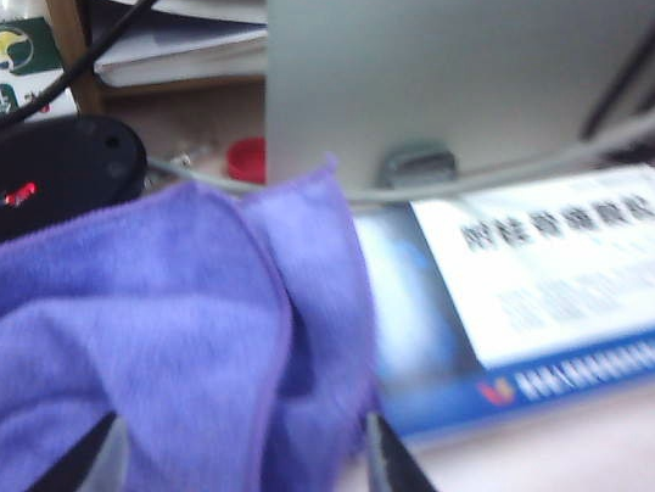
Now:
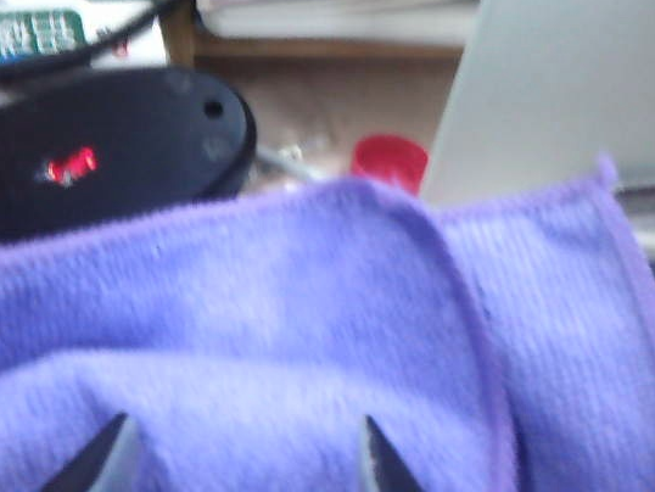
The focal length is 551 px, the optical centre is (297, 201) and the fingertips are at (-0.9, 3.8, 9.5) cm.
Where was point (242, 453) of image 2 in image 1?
[136, 341]
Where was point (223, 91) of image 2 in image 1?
[119, 129]
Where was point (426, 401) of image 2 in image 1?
[244, 300]
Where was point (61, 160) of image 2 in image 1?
[13, 189]
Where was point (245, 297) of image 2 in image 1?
[142, 260]
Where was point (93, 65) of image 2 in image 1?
[25, 120]
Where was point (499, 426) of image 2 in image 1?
[282, 307]
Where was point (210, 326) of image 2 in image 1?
[122, 280]
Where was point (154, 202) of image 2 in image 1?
[78, 209]
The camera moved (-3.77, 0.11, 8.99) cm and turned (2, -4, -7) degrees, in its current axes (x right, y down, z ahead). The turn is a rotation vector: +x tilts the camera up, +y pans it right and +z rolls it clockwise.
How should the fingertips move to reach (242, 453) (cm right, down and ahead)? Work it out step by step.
Match in image 1: (136, 341)
Lens distortion: small
Corrected for the turn = (136, 341) rotated by (-2, 4, 7) degrees = (159, 341)
Shift in y = 341 − 453 = -112 px
Pixels from centre = 341 − 201 = 140 px
Depth = (focal length × move down − pixels from centre × move ahead) / shift = (551 × 0.11 − 140 × 8.99) / (-112) = (60.61 − 1258.6) / (-112) = -1197.99 / (-112) = 10.7 cm
Right of the camera = (x − centre x) × depth / focal length = (242 − 297) × 10.7 / 551 = -1.1 cm
Down from the camera = (y − centre y) × depth / focal length = (453 − 201) × 10.7 / 551 = 4.9 cm
Offset = (right, down, depth) − fingertips = (-1.1, 4.9, 10.7) − (-0.9, 3.8, 9.5) = (-0.2, 1.1, 1.2) cm
Would closing now pinch that exact spot? maybe
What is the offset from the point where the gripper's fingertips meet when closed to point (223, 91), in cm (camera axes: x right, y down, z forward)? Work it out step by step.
Match in image 1: (119, 129)
Lens distortion: small
Corrected for the turn = (119, 129) rotated by (-2, 4, 7) degrees = (170, 131)
Shift in x = 170 − 223 = -53 px
Pixels from centre = 170 − 297 = -127 px
Depth = (focal length × move right − pixels from centre × move ahead) / shift = (551 × (-3.77) − (-127) × 8.99) / (-53) = (-2077.27 − (-1141.73)) / (-53) = -935.54 / (-53) = 17.7 cm
Right of the camera = (x − centre x) × depth / focal length = (223 − 297) × 17.7 / 551 = -2.4 cm
Down from the camera = (y − centre y) × depth / focal length = (91 − 201) × 17.7 / 551 = -3.5 cm
Offset = (right, down, depth) − fingertips = (-2.4, -3.5, 17.7) − (-0.9, 3.8, 9.5) = (-1.5, -7.3, 8.2) cm
Would closing now pinch that exact spot? no
